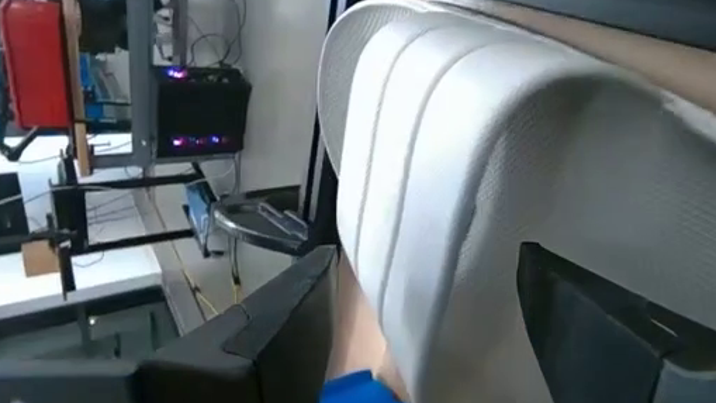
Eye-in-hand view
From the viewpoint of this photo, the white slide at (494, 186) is 0.10 m away.
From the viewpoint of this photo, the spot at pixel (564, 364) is 0.08 m away.
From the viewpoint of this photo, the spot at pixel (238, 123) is 2.77 m away.
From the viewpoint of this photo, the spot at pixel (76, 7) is 2.21 m away.
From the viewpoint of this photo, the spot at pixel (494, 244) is 0.11 m away.
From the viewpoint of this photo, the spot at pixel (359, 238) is 0.15 m away.
